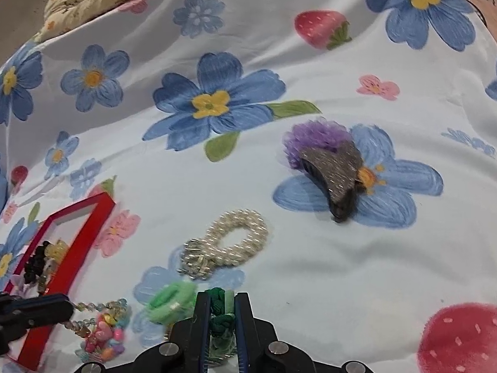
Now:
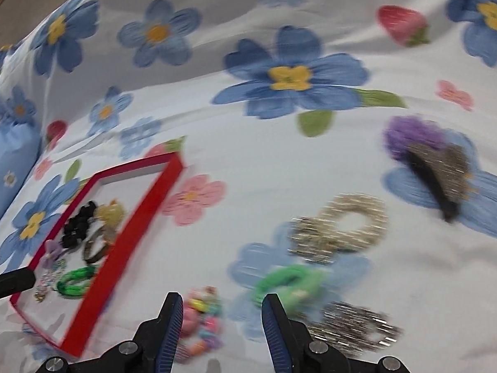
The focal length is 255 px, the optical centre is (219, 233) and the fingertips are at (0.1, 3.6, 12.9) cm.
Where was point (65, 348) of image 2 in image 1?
[22, 363]
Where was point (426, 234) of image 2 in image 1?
[309, 238]
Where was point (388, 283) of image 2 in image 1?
[262, 292]
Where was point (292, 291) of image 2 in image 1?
[170, 304]
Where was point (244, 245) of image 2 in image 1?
[147, 269]
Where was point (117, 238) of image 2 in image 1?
[57, 272]
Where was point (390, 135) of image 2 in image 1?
[288, 145]
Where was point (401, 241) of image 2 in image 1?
[278, 250]
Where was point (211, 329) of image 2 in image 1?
[118, 338]
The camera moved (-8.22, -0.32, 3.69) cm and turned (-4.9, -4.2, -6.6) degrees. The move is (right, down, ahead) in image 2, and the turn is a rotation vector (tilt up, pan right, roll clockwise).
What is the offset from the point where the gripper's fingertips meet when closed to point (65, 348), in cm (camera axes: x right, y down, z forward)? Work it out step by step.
Same point in image 1: (22, 363)
Lens distortion: too large to triangulate
Estimated depth ≈ 18.8 cm
Right of the camera ≈ -14.4 cm
Down from the camera ≈ 10.7 cm
Offset = (right, down, depth) − fingertips = (-14.4, 10.7, 18.8) − (0.1, 3.6, 12.9) = (-14.5, 7.1, 5.9) cm
Would closing now pinch that exact spot? no
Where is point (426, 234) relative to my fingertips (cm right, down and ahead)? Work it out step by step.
Same point in image 1: (309, 238)
Lens distortion: too large to triangulate
Estimated depth ≈ 15.9 cm
Right of the camera ≈ 17.1 cm
Down from the camera ≈ 0.0 cm
Offset = (right, down, depth) − fingertips = (17.1, 0.0, 15.9) − (0.1, 3.6, 12.9) = (17.0, -3.6, 3.0) cm
Would closing now pinch that exact spot? no
